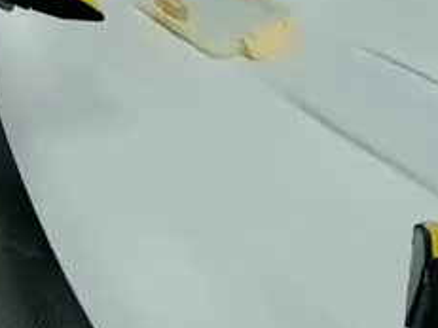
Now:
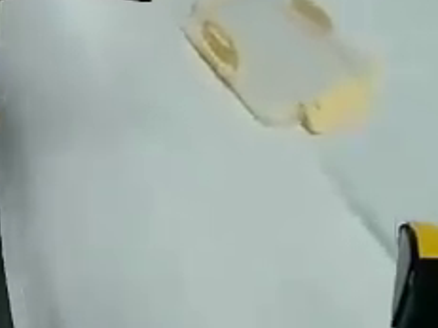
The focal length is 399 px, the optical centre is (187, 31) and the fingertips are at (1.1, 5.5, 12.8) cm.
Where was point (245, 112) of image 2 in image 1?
[196, 52]
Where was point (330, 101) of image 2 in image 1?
[264, 35]
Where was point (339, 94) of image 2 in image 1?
[270, 31]
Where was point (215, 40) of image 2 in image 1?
[167, 4]
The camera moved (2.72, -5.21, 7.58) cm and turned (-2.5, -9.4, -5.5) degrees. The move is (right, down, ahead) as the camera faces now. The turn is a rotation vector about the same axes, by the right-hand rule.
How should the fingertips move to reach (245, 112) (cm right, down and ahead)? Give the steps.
In image 1: (196, 52)
Lens distortion: small
With the camera's turn undone = (196, 52) rotated by (2.5, 9.4, 5.5) degrees = (261, 39)
Parallax in y = 39 − 112 = -73 px
Pixels from centre = 39 − 31 = 8 px
Depth = (focal length × move down − pixels from centre × move ahead) / parallax = (399 × (-5.21) − 8 × 7.58) / (-73) = (-2078.79 − 60.64) / (-73) = -2139.43 / (-73) = 29.3 cm
Right of the camera ≈ 4.4 cm
Down from the camera ≈ 6.1 cm
Offset = (right, down, depth) − fingertips = (4.4, 6.1, 29.3) − (1.1, 5.5, 12.8) = (3.3, 0.6, 16.5) cm
Between the fingers? no
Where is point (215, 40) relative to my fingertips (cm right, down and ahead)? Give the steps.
In image 1: (167, 4)
Lens distortion: small
With the camera's turn undone = (167, 4) rotated by (2.5, 9.4, 5.5) degrees = (236, -12)
Parallax in y = -12 − 40 = -52 px
Pixels from centre = -12 − 31 = -43 px
Depth = (focal length × move down − pixels from centre × move ahead) / parallax = (399 × (-5.21) − (-43) × 7.58) / (-52) = (-2078.79 − (-325.94)) / (-52) = -1752.85 / (-52) = 33.7 cm
Right of the camera = (x − centre x) × depth / focal length = (215 − 187) × 33.7 / 399 = 2.4 cm
Down from the camera = (y − centre y) × depth / focal length = (40 − 31) × 33.7 / 399 = 0.8 cm
Offset = (right, down, depth) − fingertips = (2.4, 0.8, 33.7) − (1.1, 5.5, 12.8) = (1.3, -4.7, 20.9) cm
Between the fingers? no
